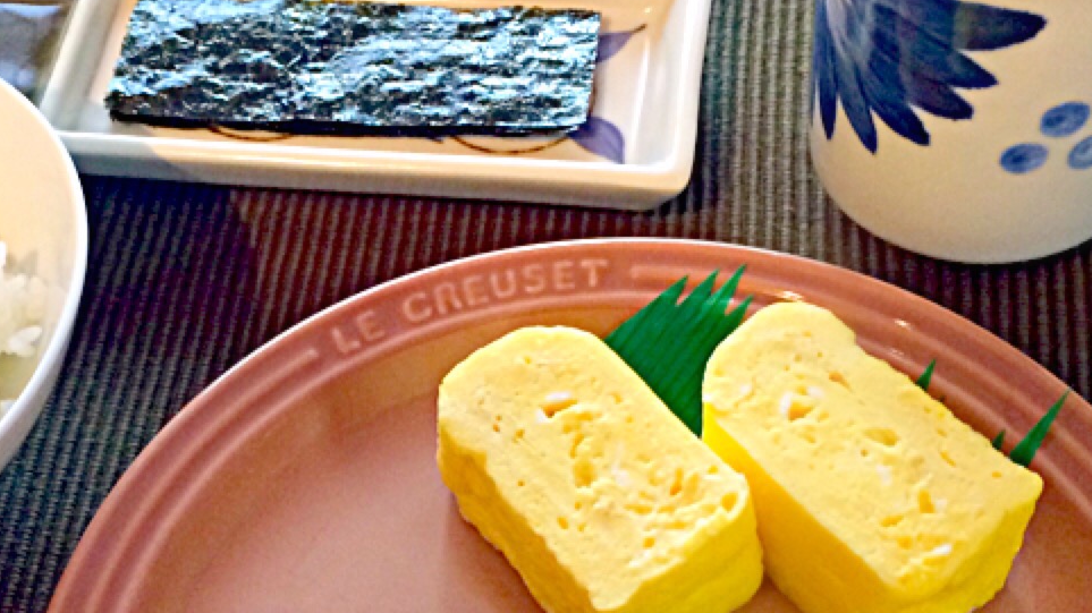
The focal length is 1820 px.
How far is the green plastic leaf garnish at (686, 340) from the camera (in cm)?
33.2
